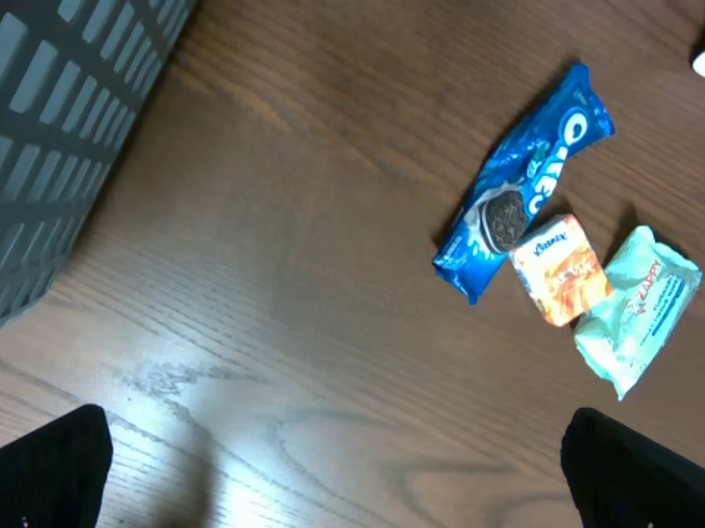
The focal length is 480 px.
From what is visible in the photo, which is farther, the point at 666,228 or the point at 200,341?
the point at 666,228

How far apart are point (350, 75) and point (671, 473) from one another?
339 millimetres

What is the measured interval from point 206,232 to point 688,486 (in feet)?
1.083

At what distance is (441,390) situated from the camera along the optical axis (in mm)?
394

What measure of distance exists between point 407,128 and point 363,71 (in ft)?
0.177

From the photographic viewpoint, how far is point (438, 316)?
0.387 metres

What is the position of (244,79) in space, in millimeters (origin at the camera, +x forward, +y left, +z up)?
(346, 79, 135)

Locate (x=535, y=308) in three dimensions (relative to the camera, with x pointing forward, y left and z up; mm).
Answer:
(399, -150, -37)

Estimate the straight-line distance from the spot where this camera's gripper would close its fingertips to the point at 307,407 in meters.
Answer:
0.295

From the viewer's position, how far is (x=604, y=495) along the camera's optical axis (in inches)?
3.33

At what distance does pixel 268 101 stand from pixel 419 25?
128 millimetres

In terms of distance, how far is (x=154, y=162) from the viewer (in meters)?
0.342

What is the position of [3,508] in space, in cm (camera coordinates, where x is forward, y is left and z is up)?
(6.7, 5.1, -3.6)

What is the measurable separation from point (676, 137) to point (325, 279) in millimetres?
313

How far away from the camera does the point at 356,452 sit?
38.7 cm

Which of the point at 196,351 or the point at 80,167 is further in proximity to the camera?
the point at 196,351

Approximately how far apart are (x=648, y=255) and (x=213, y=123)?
34.2 centimetres

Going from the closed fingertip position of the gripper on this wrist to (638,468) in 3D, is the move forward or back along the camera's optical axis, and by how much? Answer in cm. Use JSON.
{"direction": "back", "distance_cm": 2.0}

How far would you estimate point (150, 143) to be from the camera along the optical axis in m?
0.340

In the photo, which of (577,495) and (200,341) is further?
(200,341)

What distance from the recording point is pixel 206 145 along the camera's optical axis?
1.137ft

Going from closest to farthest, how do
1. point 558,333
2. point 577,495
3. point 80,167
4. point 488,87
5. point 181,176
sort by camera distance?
point 577,495, point 80,167, point 181,176, point 488,87, point 558,333

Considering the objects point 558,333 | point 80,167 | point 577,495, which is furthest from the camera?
point 558,333

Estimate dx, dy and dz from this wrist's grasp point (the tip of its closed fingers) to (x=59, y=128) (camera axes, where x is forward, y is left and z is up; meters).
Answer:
(0.111, 0.126, 0.095)

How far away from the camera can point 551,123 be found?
0.351 m

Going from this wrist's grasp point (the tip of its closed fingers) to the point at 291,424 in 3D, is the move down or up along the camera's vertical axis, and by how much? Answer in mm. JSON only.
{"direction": "down", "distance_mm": 94}

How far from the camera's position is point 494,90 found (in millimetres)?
375
